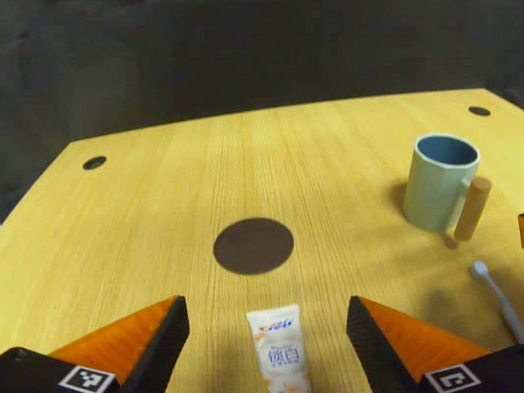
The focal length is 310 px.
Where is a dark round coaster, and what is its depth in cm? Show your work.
Position in the image: (255, 241)
Edges: (213, 252), (293, 239)
Size in pixels = sqrt((293 - 213)**2 + (252 - 239)**2) = 81 px
Real size ~ 9.0 cm
Depth = focal length * real size / size in pixels = 310 * 9.0 / 81 = 34.4 cm
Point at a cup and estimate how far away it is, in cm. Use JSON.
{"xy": [444, 200], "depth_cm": 28.4}
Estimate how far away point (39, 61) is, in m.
0.565
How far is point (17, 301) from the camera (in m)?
0.262
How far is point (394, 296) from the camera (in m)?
0.250
